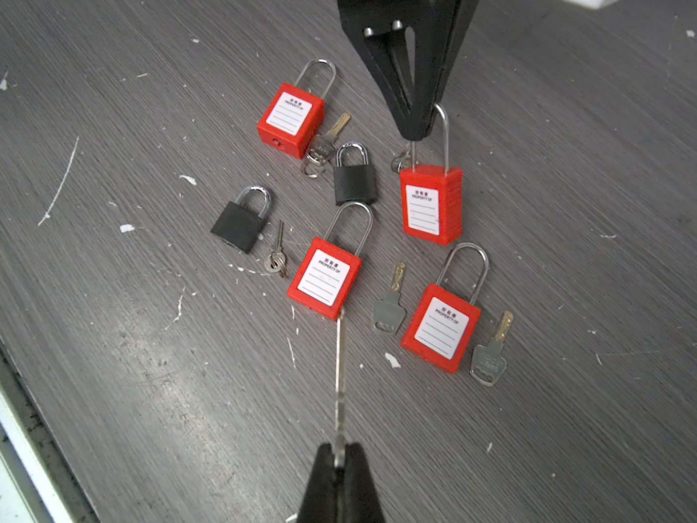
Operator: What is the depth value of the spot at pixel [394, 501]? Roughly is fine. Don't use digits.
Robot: twenty-two centimetres
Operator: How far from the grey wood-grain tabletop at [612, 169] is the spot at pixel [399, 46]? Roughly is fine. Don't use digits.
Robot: twenty centimetres
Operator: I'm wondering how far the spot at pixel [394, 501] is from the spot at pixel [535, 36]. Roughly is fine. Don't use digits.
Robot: thirty-eight centimetres
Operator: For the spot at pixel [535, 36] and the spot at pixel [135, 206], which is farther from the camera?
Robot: the spot at pixel [535, 36]
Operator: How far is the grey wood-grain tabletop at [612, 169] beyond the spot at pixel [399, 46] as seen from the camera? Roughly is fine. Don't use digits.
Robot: seven centimetres
